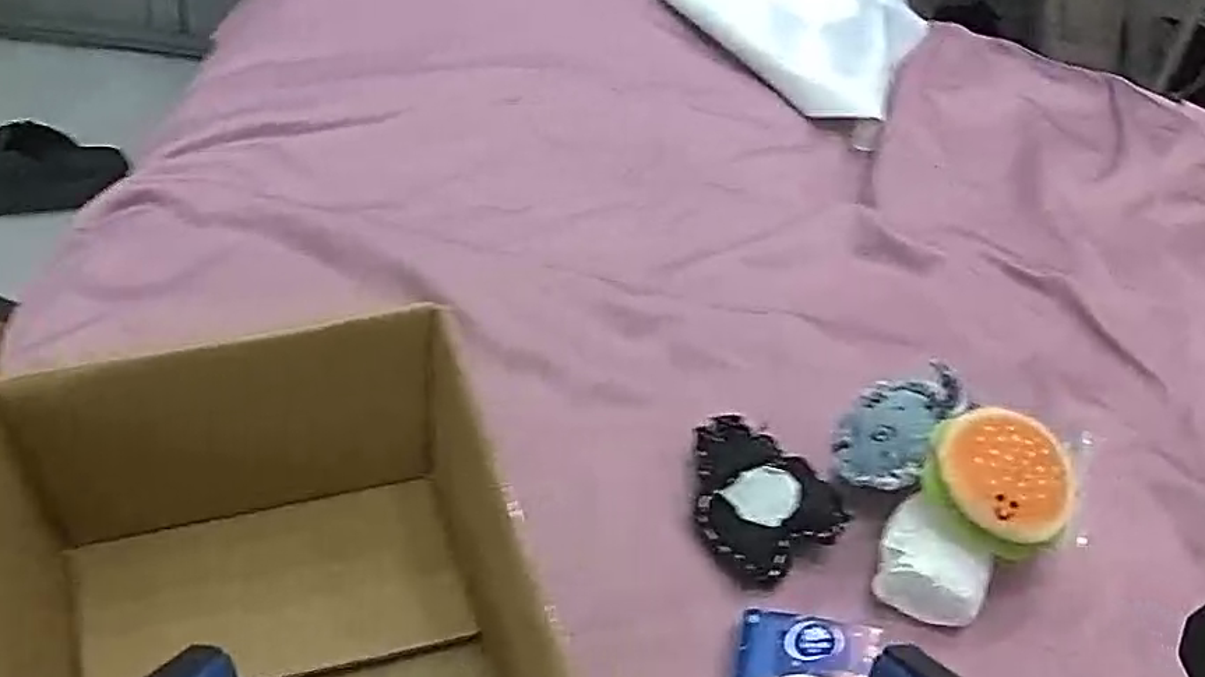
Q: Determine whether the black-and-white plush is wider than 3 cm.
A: yes
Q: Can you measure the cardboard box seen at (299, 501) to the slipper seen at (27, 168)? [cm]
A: approx. 94.6 cm
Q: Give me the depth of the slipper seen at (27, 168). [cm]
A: approx. 109.7 cm
